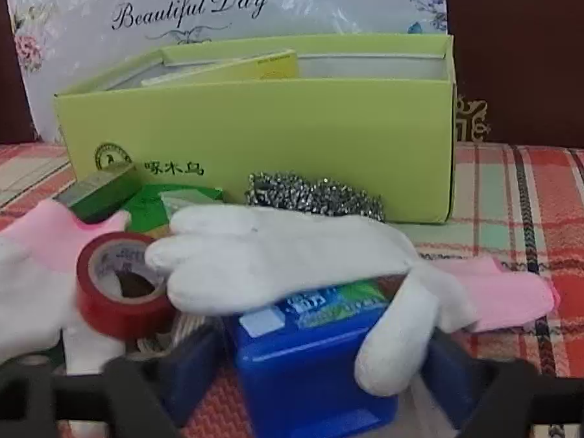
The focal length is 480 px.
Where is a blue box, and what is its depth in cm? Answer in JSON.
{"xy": [309, 368], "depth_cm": 12.9}
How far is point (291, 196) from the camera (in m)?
0.26
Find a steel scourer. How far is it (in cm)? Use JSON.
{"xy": [316, 193], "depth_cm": 25.5}
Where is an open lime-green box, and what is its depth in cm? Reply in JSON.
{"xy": [265, 121], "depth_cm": 27.4}
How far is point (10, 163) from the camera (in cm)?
46.0
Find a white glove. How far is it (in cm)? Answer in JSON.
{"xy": [289, 265], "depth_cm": 15.0}
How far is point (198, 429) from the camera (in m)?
0.17
